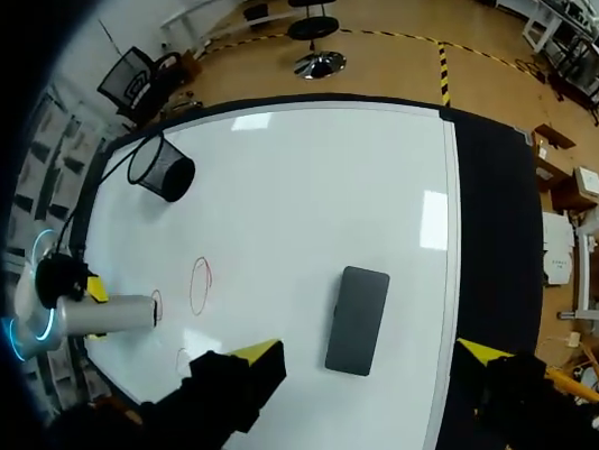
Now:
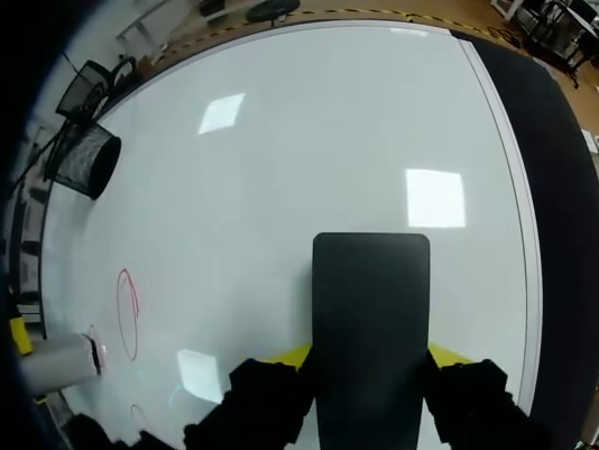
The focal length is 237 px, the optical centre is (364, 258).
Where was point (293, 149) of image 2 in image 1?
[321, 209]
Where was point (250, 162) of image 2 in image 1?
[297, 211]
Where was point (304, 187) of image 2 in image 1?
[325, 232]
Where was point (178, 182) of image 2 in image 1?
[250, 212]
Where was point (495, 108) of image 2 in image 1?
[451, 184]
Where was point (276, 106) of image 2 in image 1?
[313, 176]
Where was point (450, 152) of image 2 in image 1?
[408, 218]
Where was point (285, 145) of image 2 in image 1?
[317, 205]
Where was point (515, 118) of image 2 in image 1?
[466, 190]
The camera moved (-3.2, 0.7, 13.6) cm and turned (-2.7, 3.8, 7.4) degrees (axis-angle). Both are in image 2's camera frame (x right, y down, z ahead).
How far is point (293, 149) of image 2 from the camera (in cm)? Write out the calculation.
Same point in image 1: (321, 209)
Lens distortion: too large to triangulate
Depth ≈ 14.1 cm
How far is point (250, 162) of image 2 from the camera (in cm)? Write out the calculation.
Same point in image 1: (297, 211)
Lens distortion: too large to triangulate
Depth ≈ 13.9 cm
